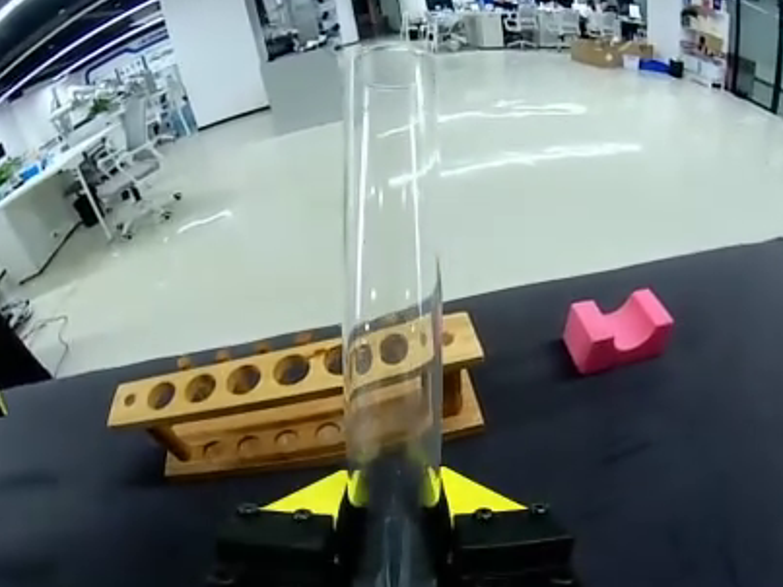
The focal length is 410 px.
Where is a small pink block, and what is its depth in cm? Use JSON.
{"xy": [622, 337], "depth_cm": 28.8}
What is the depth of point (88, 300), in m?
1.941
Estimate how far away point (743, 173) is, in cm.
221.4
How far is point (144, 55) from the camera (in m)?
3.895
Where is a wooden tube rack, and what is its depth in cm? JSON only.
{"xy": [286, 395], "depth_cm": 21.2}
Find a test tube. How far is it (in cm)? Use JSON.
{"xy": [389, 329], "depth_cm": 9.7}
